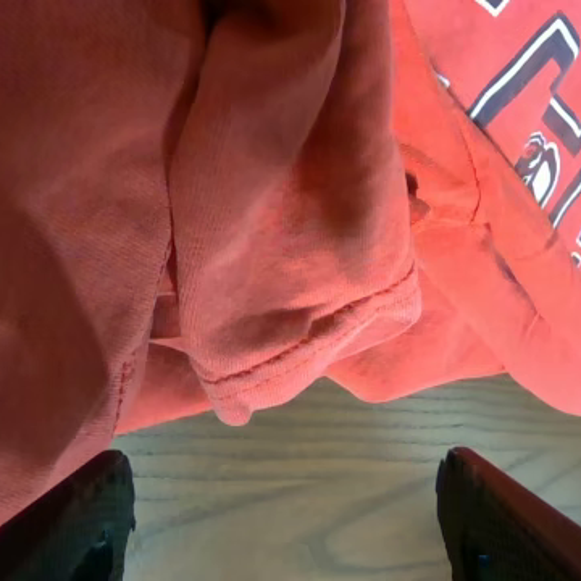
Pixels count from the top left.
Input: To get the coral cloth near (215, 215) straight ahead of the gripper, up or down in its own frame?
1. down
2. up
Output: 2
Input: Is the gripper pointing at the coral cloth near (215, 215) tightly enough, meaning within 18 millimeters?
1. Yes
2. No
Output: 2
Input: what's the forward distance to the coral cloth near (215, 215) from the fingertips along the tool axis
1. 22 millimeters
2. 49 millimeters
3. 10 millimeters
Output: 2
